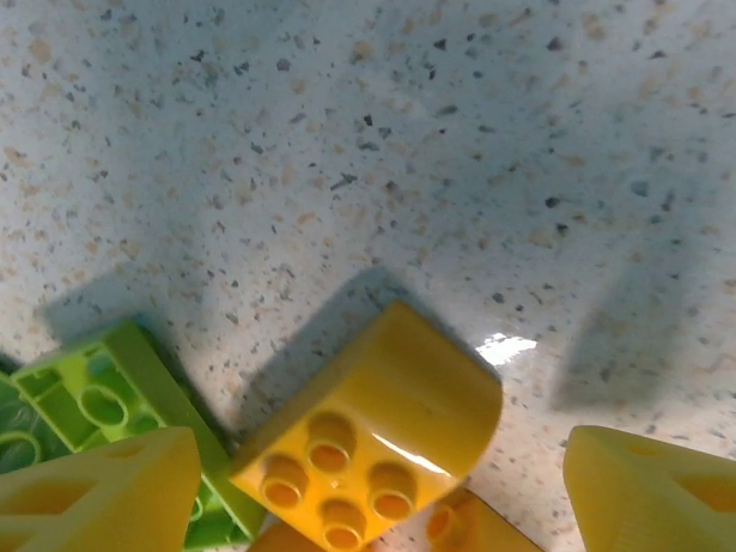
[request] distance camera point (x=133, y=223)
[reply] around 10.1 centimetres
[request] Find the depth of point (x=44, y=179).
[reply] around 10.1 centimetres
[request] Which is closer to the camera if you compare point (x=61, y=437) and point (x=683, y=238)?
[reply] point (x=683, y=238)
